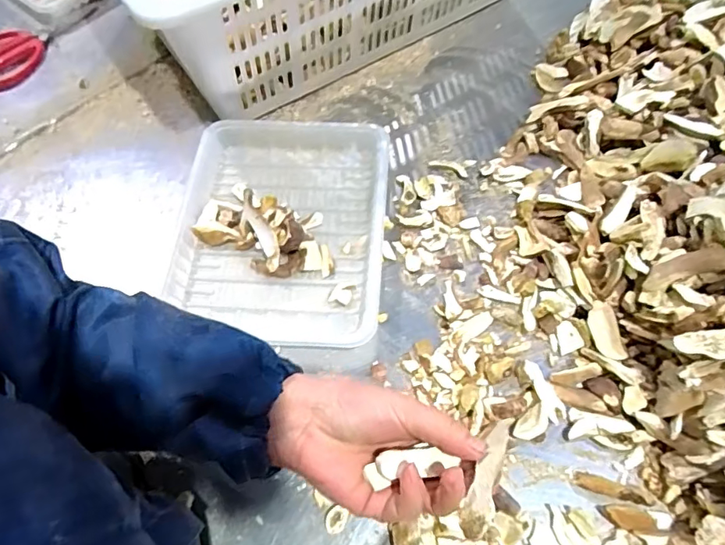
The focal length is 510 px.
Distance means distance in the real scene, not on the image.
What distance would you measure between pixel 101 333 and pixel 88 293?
1.16 inches

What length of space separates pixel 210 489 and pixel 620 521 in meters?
0.321

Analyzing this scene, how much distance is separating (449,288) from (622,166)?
0.223m

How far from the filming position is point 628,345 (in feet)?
1.485

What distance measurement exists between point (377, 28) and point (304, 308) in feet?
1.166

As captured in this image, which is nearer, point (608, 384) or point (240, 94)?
point (608, 384)

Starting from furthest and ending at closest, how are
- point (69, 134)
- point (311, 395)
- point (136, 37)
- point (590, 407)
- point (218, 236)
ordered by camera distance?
point (136, 37) > point (69, 134) > point (218, 236) > point (590, 407) > point (311, 395)

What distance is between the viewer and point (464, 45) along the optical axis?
0.670m

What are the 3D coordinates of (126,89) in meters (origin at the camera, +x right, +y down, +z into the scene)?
(-0.306, -0.238, 0.665)

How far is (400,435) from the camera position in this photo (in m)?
0.301

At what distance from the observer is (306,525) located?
40.2 centimetres

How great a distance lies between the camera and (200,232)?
523mm

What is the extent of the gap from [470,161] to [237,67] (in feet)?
0.891

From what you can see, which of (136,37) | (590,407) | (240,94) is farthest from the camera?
(136,37)

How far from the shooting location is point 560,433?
429 millimetres

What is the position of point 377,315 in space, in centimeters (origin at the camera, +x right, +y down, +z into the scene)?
(1.3, 3.9, 46.4)

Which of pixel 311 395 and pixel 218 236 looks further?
pixel 218 236

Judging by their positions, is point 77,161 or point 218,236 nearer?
point 218,236

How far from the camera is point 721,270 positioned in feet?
1.314

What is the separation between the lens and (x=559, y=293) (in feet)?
1.586

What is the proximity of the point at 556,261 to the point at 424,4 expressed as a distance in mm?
358

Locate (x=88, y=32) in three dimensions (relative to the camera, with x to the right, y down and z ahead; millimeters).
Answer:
(-387, -339, 725)

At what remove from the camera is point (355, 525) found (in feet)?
1.301
